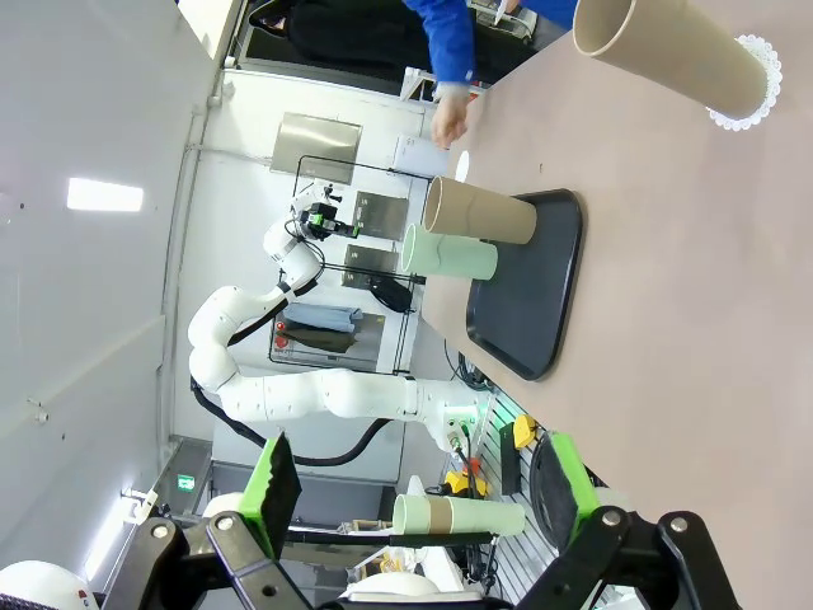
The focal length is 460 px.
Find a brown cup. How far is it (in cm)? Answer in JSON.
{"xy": [461, 209], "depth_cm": 63.1}
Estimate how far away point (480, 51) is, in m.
2.260
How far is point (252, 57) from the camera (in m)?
3.978
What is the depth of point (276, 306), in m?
1.192
